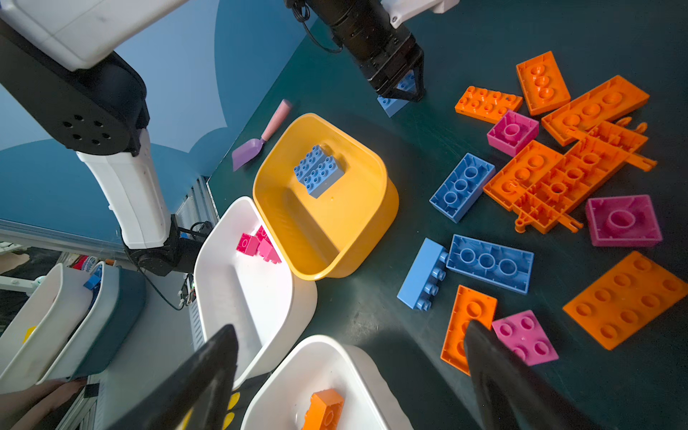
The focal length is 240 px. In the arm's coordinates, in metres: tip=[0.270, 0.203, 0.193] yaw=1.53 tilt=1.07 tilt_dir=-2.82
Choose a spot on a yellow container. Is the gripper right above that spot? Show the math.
Yellow container: at (328, 230)
Where the gripper would land: (444, 336)
Gap right in the picture ≈ -0.147 m
Gap up in the picture ≈ 0.133 m
Picture right, in the arm's axes = (cos(yaw), sin(yaw)) = (cos(1.53), sin(1.53)) = (0.041, 0.999)
Picture up, in the arm's axes = (-sin(yaw), cos(yaw)) = (-0.999, 0.041)
Move = gap right × picture right + gap up × picture up = -0.147 × (0.041, 0.999) + 0.133 × (-0.999, 0.041) = (-0.139, -0.141) m
Target = tip + move = (0.270, 0.203) + (-0.139, -0.141) = (0.131, 0.062) m
Length of the move = √((-0.139)² + (-0.141)²) = 0.198 m
Lined up (within 0.02 m)? 0.198 ≥ 0.02, so no
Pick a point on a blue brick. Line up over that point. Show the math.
Blue brick: at (459, 191)
Where the gripper would land: (444, 336)
Gap right in the picture ≈ 0.041 m
Gap up in the picture ≈ 0.125 m
Picture right, in the arm's axes = (cos(yaw), sin(yaw)) = (cos(1.53), sin(1.53)) = (0.041, 0.999)
Picture up, in the arm's axes = (-sin(yaw), cos(yaw)) = (-0.999, 0.041)
Move = gap right × picture right + gap up × picture up = 0.041 × (0.041, 0.999) + 0.125 × (-0.999, 0.041) = (-0.123, 0.046) m
Target = tip + move = (0.270, 0.203) + (-0.123, 0.046) = (0.147, 0.249) m
Length of the move = √((-0.123)² + 0.046²) = 0.131 m
Already lined up (within 0.02 m)? 0.131 ≥ 0.02, so no
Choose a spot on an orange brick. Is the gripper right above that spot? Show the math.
Orange brick: at (610, 303)
Where the gripper would land: (444, 336)
Gap right in the picture ≈ 0.118 m
Gap up in the picture ≈ 0.019 m
Picture right, in the arm's axes = (cos(yaw), sin(yaw)) = (cos(1.53), sin(1.53)) = (0.041, 0.999)
Picture up, in the arm's axes = (-sin(yaw), cos(yaw)) = (-0.999, 0.041)
Move = gap right × picture right + gap up × picture up = 0.118 × (0.041, 0.999) + 0.019 × (-0.999, 0.041) = (-0.014, 0.119) m
Target = tip + move = (0.270, 0.203) + (-0.014, 0.119) = (0.256, 0.322) m
Length of the move = √((-0.014)² + 0.119²) = 0.120 m
Lined up (within 0.02 m)? 0.120 ≥ 0.02, so no
